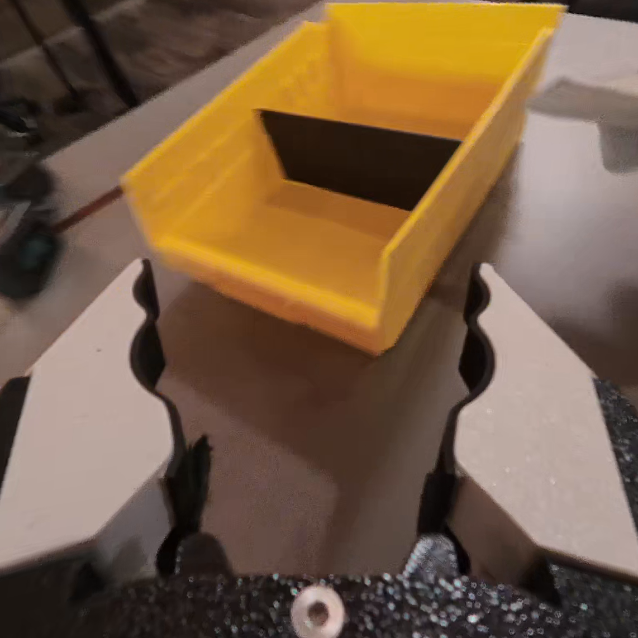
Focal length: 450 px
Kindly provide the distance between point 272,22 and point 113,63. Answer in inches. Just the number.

44.5

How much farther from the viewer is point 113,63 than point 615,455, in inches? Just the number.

67.9

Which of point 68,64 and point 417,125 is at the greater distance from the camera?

point 68,64

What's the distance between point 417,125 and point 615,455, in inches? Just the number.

17.4

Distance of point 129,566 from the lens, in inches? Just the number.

2.7

